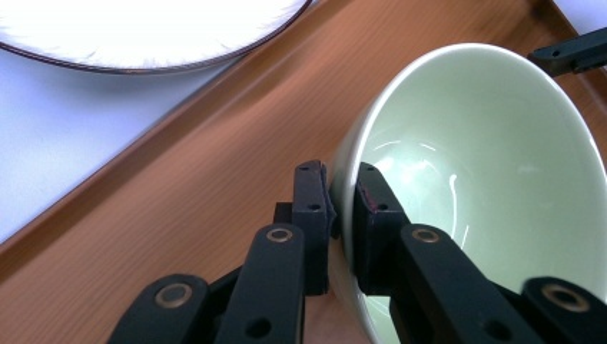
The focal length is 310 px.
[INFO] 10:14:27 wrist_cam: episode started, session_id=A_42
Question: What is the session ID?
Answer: The session ID is A_42.

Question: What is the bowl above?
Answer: A brown wood-grain surface.

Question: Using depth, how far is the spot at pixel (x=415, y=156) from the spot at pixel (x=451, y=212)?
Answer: 1.7 inches.

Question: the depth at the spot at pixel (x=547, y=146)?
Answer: 6.6 inches.

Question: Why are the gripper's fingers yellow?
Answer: The gripper's fingers aren't yellow; they are black.

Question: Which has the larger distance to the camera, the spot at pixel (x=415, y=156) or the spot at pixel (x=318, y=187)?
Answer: The spot at pixel (x=415, y=156).

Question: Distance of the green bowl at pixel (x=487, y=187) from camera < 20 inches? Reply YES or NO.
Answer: YES.

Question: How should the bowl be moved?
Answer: Keep a steady, gentle grip on its rim and lift it slowly so it doesn't slip.

